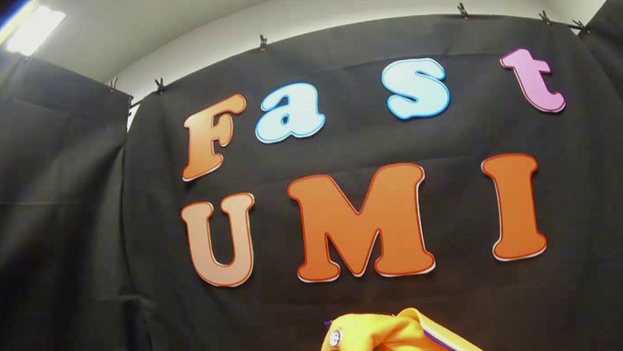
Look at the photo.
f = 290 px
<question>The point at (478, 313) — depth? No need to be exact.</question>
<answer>0.57 m.</answer>
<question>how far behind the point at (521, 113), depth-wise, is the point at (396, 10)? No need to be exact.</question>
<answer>0.38 m.</answer>
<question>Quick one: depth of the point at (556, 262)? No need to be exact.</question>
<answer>0.53 m.</answer>
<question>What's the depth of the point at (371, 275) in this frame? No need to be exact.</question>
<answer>0.69 m.</answer>
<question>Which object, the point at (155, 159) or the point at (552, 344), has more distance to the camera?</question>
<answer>The point at (155, 159).</answer>
